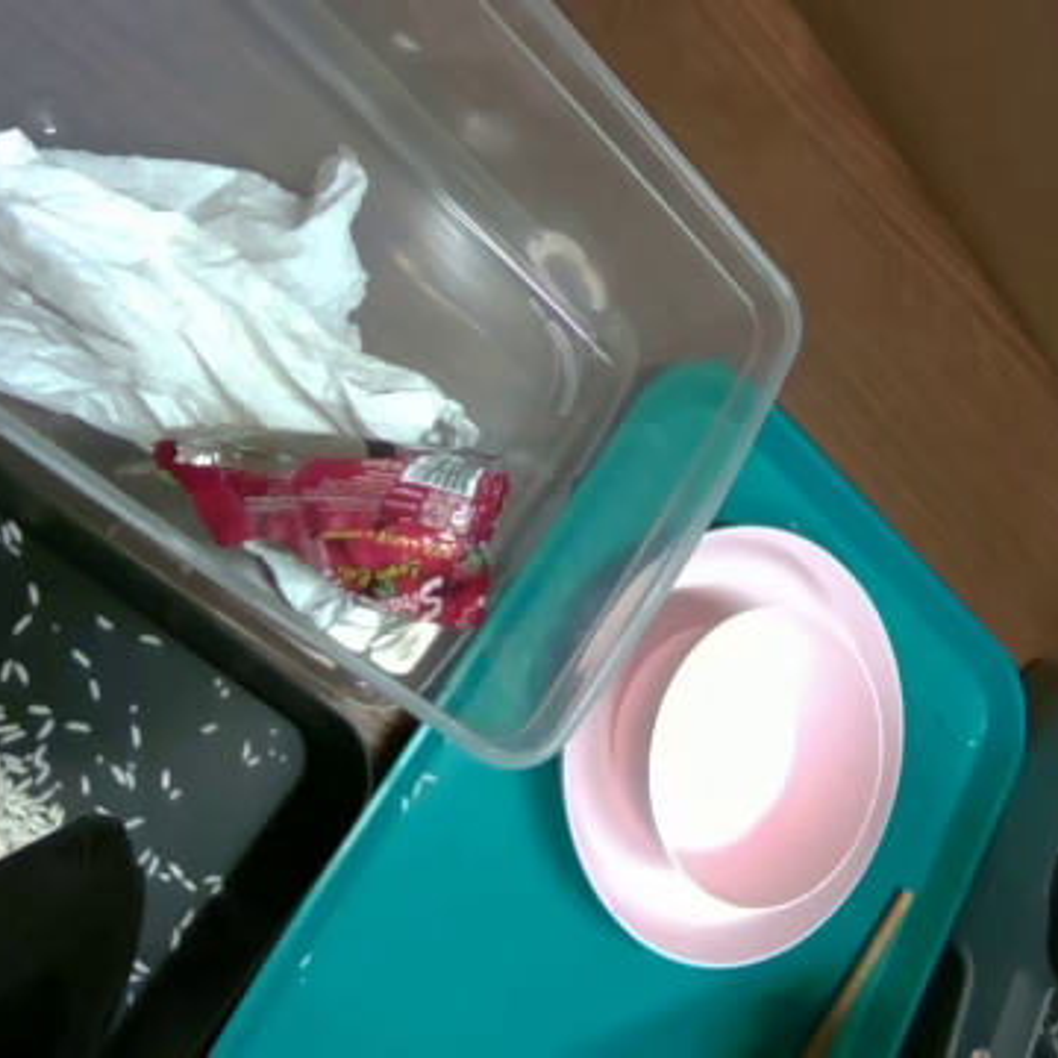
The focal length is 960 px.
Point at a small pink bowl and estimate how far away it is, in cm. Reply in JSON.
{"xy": [768, 730], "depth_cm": 43.6}
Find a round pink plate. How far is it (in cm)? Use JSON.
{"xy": [756, 568], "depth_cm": 42.5}
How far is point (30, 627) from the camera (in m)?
0.288
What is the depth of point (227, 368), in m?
0.278
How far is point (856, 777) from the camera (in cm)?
44.5
